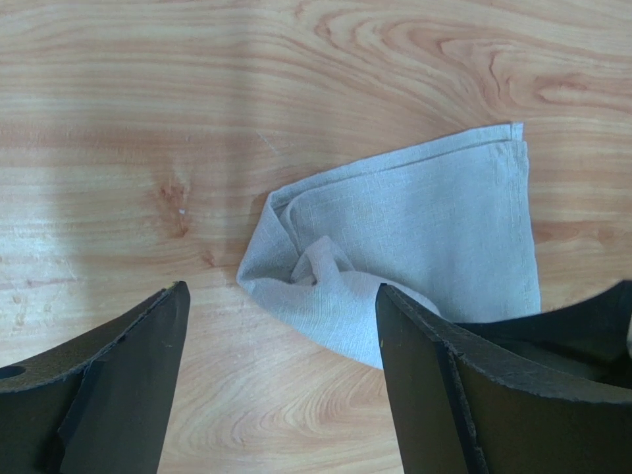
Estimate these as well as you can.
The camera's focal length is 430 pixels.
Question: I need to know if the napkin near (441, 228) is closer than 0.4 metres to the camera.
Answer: Yes

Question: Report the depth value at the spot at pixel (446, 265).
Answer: Roughly 0.270 metres

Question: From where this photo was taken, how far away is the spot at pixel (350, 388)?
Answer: Roughly 0.251 metres

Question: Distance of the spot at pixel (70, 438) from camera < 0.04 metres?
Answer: No

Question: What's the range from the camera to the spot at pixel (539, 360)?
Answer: Roughly 0.199 metres

